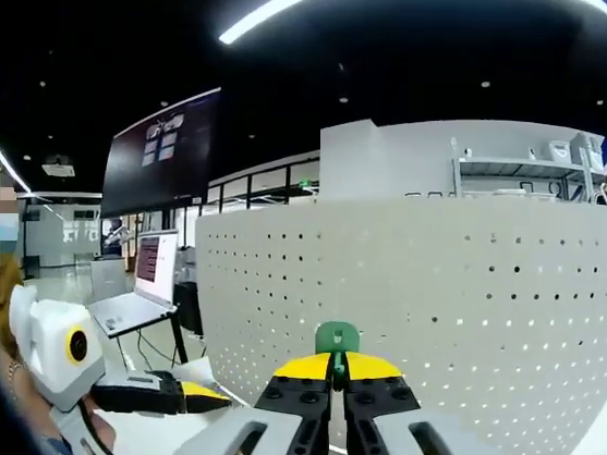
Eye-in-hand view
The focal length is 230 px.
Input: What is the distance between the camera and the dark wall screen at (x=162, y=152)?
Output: About 59.6 centimeters.
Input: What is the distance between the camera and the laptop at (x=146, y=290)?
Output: About 68.5 centimeters.
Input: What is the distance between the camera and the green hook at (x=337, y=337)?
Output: About 11.8 centimeters.
